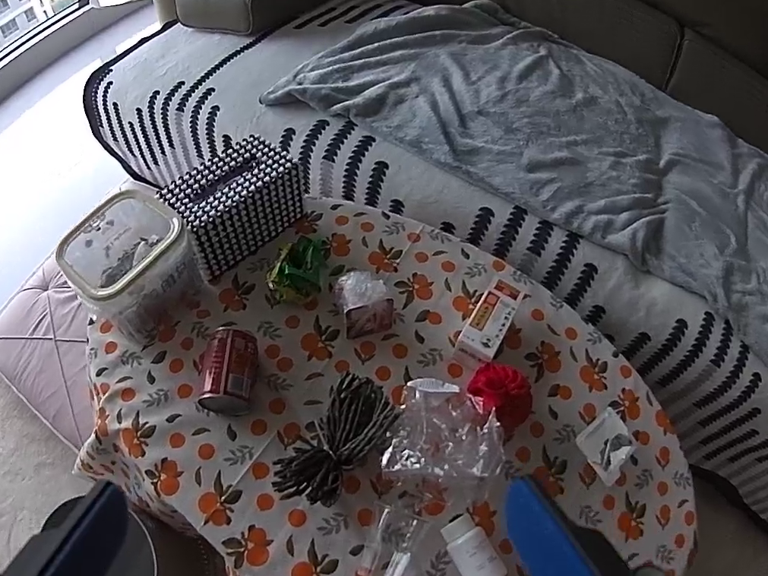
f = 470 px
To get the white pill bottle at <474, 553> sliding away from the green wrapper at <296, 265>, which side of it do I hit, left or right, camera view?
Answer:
left
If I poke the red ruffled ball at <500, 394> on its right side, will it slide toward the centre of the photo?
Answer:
yes
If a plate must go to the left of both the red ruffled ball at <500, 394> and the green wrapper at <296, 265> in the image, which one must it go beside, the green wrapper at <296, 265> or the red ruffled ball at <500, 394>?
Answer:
the green wrapper
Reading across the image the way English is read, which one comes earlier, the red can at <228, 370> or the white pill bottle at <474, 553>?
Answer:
the red can
